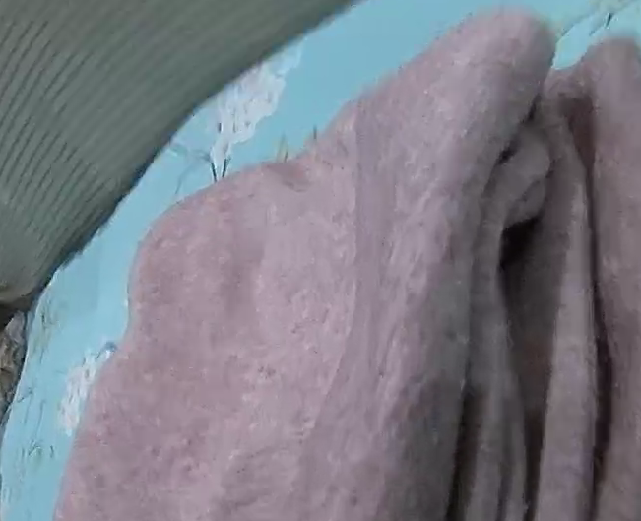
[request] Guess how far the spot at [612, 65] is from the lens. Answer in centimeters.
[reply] 13.1 cm from the camera.
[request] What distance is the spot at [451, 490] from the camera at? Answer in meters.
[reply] 0.092 m from the camera.
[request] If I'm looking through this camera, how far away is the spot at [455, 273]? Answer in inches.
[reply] Roughly 4.1 in from the viewpoint.
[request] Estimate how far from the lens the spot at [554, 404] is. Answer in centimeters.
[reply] The depth is 9.9 cm.
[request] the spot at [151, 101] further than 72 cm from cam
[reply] no
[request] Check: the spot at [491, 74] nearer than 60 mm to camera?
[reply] no
